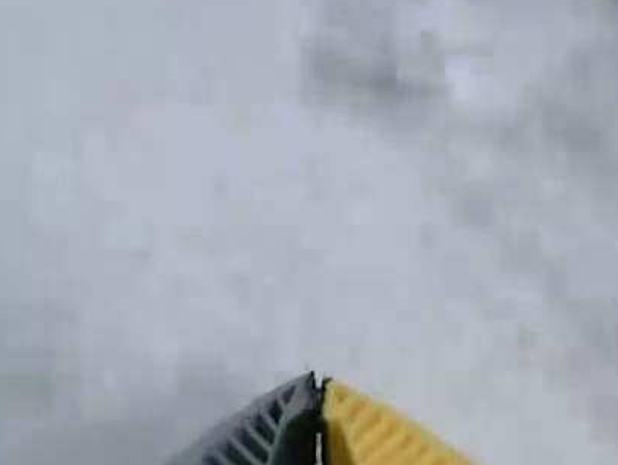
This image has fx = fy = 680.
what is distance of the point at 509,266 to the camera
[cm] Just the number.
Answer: 17.5
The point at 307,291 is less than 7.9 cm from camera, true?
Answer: Nope.
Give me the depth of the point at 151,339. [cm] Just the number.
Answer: 19.1
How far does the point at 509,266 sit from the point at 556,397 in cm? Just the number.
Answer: 3.5
